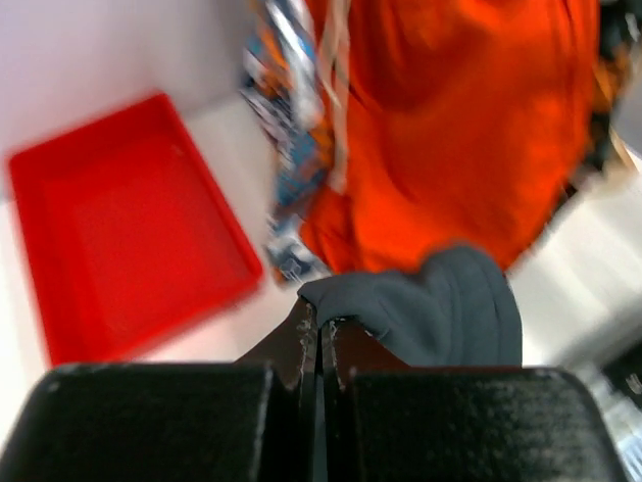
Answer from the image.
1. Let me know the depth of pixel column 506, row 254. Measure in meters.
0.432m
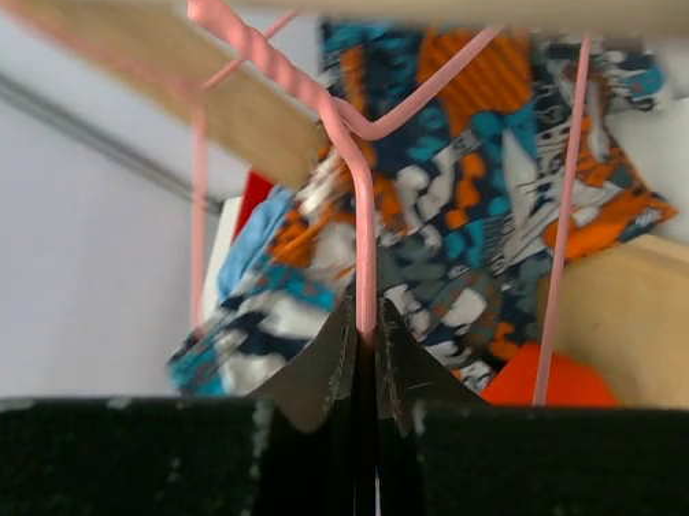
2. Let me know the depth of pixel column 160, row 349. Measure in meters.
0.992m
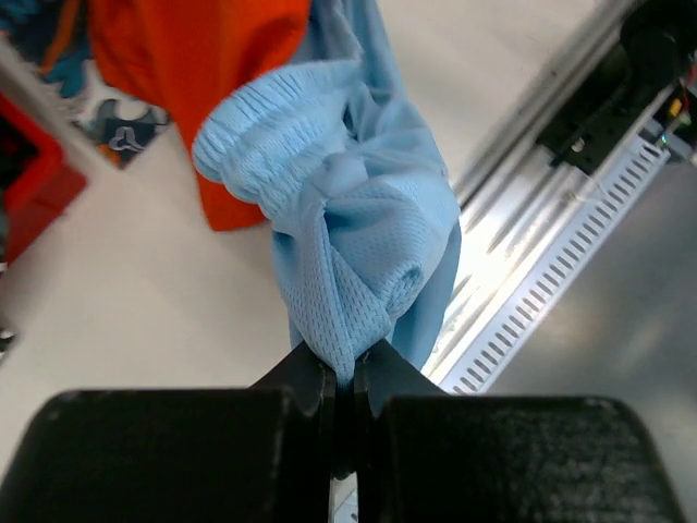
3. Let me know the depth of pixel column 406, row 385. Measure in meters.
0.079m
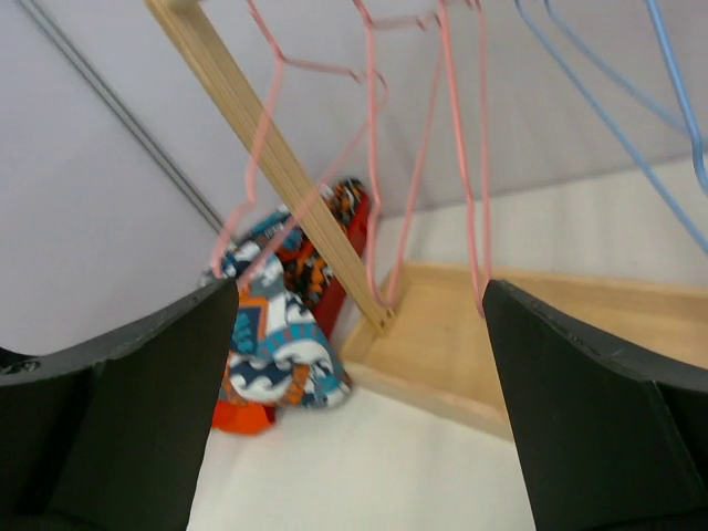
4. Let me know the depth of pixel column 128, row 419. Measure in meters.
0.084m
